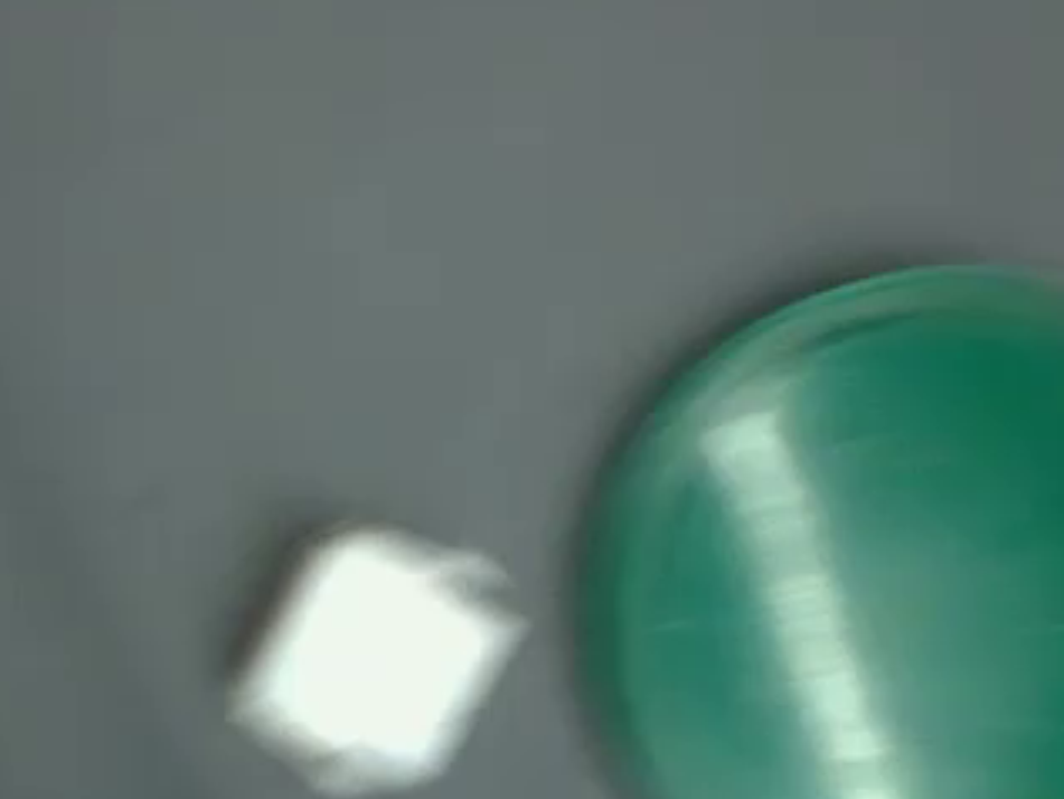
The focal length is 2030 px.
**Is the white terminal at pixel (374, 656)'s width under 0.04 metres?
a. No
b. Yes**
b. Yes

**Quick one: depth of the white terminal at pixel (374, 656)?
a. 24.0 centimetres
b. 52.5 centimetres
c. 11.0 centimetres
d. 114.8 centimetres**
a. 24.0 centimetres

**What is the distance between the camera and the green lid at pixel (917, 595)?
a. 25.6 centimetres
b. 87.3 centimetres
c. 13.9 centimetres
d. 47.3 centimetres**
a. 25.6 centimetres

